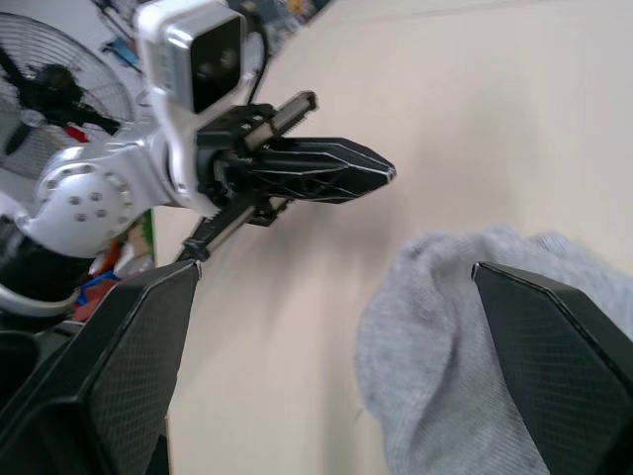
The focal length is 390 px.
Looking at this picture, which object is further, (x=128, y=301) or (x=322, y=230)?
(x=322, y=230)

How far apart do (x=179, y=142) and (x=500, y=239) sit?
0.161 meters

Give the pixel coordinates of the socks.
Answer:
(465, 335)

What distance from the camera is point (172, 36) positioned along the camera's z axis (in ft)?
0.528

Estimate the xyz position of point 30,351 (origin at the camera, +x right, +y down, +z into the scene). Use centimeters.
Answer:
(-21.5, 8.7, 28.8)

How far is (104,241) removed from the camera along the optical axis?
0.853ft

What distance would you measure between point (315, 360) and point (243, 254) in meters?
0.141

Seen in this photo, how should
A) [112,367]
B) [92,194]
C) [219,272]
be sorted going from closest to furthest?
[112,367], [92,194], [219,272]

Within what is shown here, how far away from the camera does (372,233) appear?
0.231 m

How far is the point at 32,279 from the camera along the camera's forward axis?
0.252 meters

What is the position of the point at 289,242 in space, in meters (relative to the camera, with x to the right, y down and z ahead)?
(-0.020, 0.005, 0.285)

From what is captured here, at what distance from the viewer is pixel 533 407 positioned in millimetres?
79

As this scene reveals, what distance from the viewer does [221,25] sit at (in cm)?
17.2

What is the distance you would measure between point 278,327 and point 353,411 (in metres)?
0.087

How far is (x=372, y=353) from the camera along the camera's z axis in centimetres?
17.0

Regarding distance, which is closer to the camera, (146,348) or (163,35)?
(146,348)

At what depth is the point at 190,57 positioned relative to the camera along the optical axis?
0.542 feet

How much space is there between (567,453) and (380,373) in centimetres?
9.5
